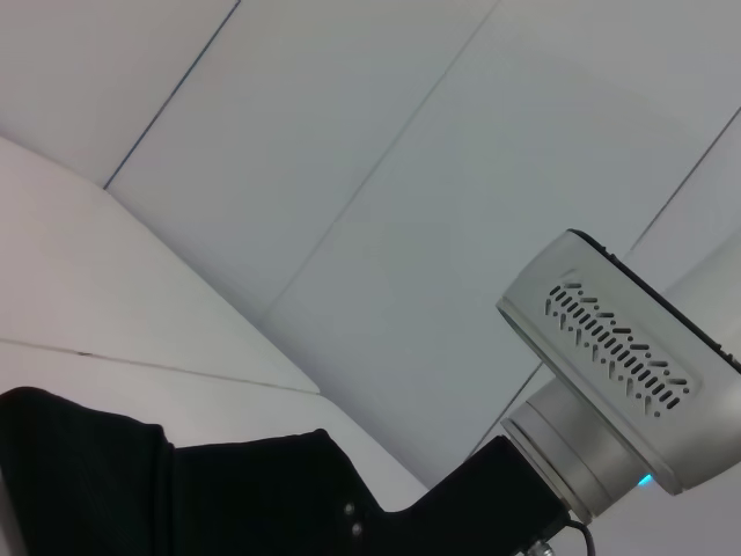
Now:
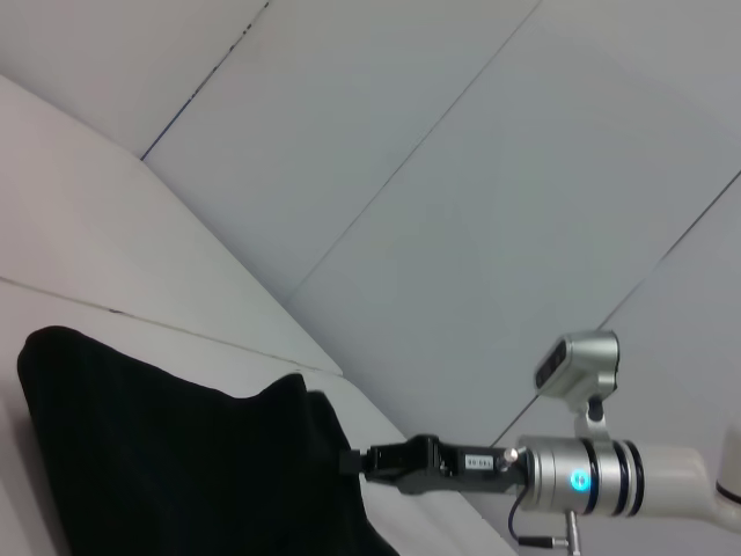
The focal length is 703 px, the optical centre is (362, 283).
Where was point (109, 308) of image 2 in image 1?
[79, 352]
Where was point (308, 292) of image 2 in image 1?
[281, 311]
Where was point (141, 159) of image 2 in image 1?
[104, 188]
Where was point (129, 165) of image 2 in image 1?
[92, 195]
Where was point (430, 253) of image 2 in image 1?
[399, 265]
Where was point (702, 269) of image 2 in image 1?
[664, 265]
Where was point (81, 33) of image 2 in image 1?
[35, 67]
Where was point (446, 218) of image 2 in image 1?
[413, 229]
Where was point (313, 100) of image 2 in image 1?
[273, 119]
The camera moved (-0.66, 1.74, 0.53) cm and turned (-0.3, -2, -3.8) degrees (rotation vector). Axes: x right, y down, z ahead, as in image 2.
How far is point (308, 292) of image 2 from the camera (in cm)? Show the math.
In image 1: (281, 311)
Lens distortion: small
Corrected for the turn = (281, 311) rotated by (0.3, 2, 3.8) degrees = (304, 303)
Disparity in y = 303 − 292 = 11 px
Pixels from centre = 303 − 283 = 20 px
Depth = (focal length × move down − pixels from centre × move ahead) ÷ disparity = (703 × 1.74 − 20 × 0.53) ÷ 11 = (1223.22 − 10.6) ÷ 11 = 1212.62 ÷ 11 = 110.2 cm
